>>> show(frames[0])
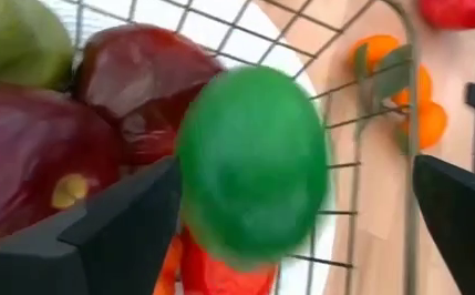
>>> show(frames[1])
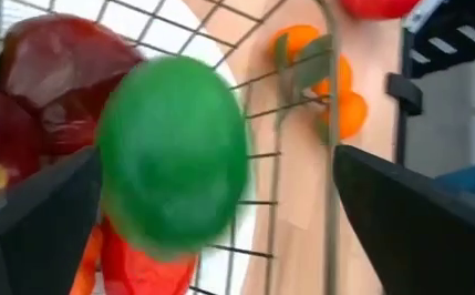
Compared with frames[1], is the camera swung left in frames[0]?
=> yes
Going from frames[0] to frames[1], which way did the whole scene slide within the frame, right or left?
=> left
